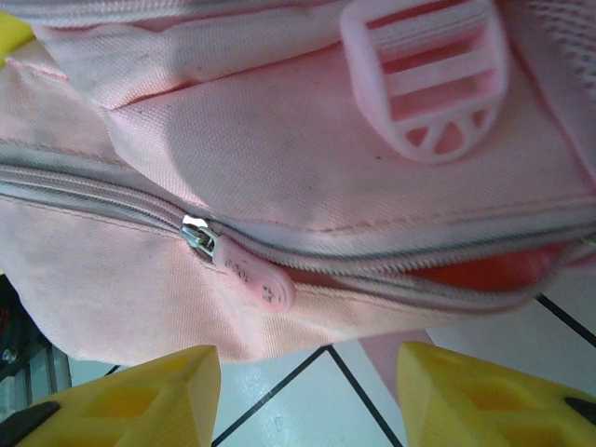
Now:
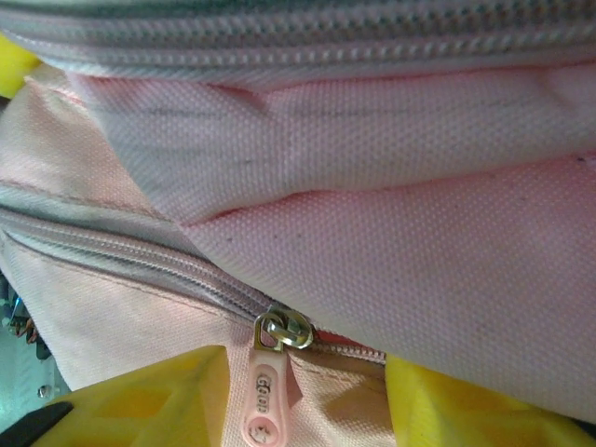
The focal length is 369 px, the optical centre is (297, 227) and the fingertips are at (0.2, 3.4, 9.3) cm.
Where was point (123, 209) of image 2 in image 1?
[80, 156]
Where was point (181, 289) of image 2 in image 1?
[123, 216]
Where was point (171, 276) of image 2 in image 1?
[116, 206]
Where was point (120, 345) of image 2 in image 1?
[77, 266]
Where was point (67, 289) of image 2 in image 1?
[35, 224]
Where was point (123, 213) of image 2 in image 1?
[80, 159]
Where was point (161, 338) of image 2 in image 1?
[109, 257]
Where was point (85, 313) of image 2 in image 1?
[49, 243]
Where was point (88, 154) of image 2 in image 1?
[55, 113]
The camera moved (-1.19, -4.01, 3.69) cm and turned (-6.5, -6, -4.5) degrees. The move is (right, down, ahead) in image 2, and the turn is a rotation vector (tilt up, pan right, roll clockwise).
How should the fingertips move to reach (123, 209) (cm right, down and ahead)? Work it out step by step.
In image 1: (80, 156)
Lens distortion: small
Without the rotation = (80, 156) rotated by (6.5, 6, 4.5) degrees = (131, 101)
Parallax in y = 101 − 209 = -108 px
Pixels from centre = 101 − 227 = -126 px
Depth = (focal length × move down − pixels from centre × move ahead) ÷ parallax = (369 × (-4.01) − (-126) × 3.69) ÷ (-108) = (-1479.69 − (-464.94)) ÷ (-108) = -1014.75 ÷ (-108) = 9.4 cm
Right of the camera = (x − centre x) × depth ÷ focal length = (123 − 297) × 9.4 ÷ 369 = -4.4 cm
Down from the camera = (y − centre y) × depth ÷ focal length = (209 − 227) × 9.4 ÷ 369 = -0.5 cm
From the fingertips = (right, down, depth) − fingertips = (-4.4, -0.5, 9.4) − (0.2, 3.4, 9.3) = (-4.6, -3.9, 0.1) cm
Would closing now pinch that exact spot? no
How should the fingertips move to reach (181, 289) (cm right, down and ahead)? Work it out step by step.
In image 1: (123, 216)
Lens distortion: small
Without the rotation = (123, 216) rotated by (6.5, 6, 4.5) degrees = (169, 163)
Parallax in y = 163 − 289 = -126 px
Pixels from centre = 163 − 227 = -64 px
Depth = (focal length × move down − pixels from centre × move ahead) ÷ parallax = (369 × (-4.01) − (-64) × 3.69) ÷ (-126) = (-1479.69 − (-236.16)) ÷ (-126) = -1243.53 ÷ (-126) = 9.9 cm
Right of the camera = (x − centre x) × depth ÷ focal length = (181 − 297) × 9.9 ÷ 369 = -3.1 cm
Down from the camera = (y − centre y) × depth ÷ focal length = (289 − 227) × 9.9 ÷ 369 = 1.7 cm
From the fingertips = (right, down, depth) − fingertips = (-3.1, 1.7, 9.9) − (0.2, 3.4, 9.3) = (-3.3, -1.7, 0.6) cm
Would closing now pinch that exact spot? maybe
